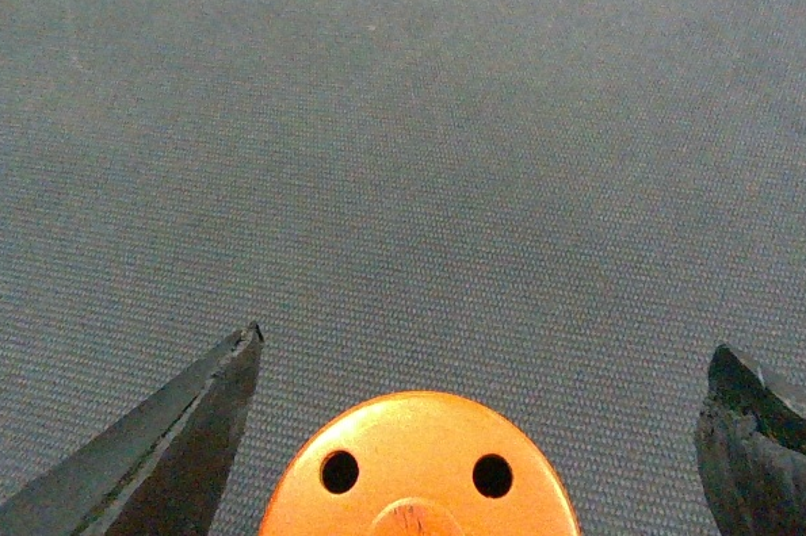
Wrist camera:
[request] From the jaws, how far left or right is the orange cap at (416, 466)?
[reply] left by 0.8 cm
